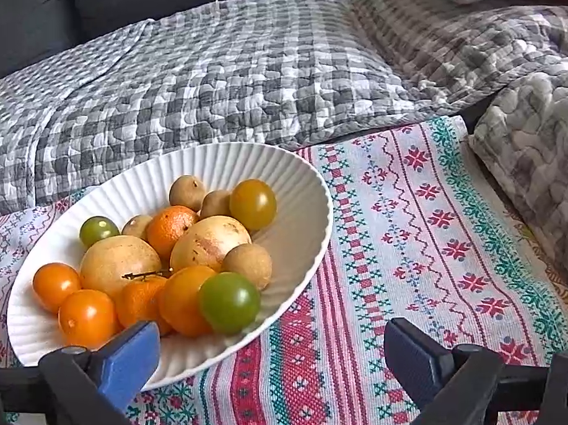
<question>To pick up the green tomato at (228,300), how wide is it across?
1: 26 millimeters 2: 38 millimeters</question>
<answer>1: 26 millimeters</answer>
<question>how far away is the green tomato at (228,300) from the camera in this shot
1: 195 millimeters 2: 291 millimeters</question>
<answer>1: 195 millimeters</answer>
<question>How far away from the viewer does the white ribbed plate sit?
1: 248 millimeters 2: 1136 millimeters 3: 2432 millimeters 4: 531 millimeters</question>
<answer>1: 248 millimeters</answer>
